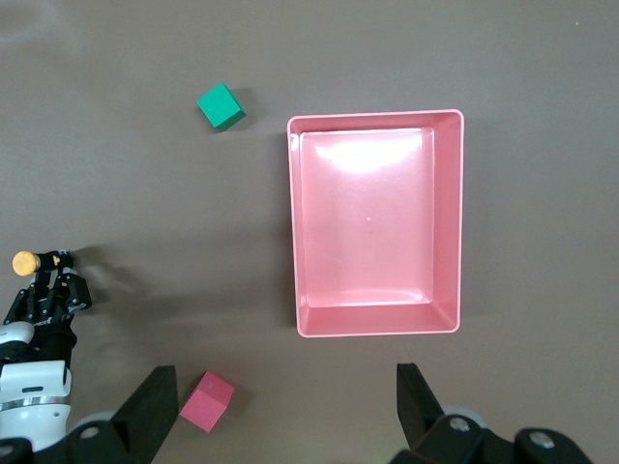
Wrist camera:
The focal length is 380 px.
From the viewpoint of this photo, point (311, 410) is 69.1 centimeters away.
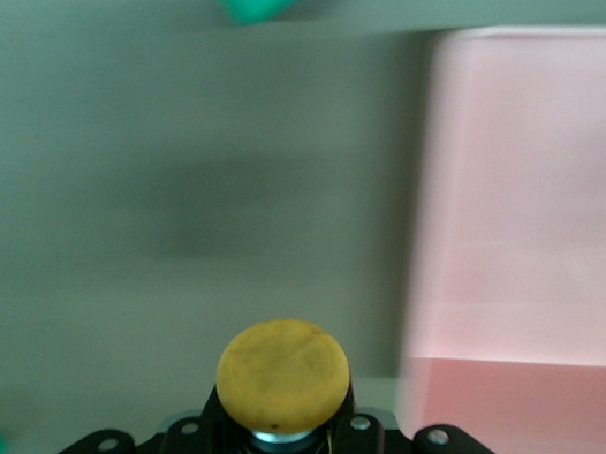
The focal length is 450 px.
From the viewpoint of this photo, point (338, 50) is 31.0 centimeters away.
